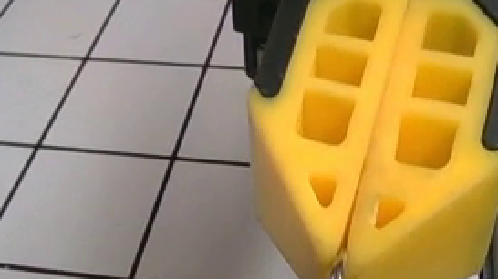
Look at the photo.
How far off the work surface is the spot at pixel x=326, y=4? 0.268 metres
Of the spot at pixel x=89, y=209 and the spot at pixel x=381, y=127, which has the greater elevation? the spot at pixel x=381, y=127
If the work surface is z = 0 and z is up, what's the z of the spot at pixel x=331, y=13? 0.267 metres
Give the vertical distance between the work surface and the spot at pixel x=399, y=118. 0.260 metres
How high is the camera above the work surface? 0.352 metres
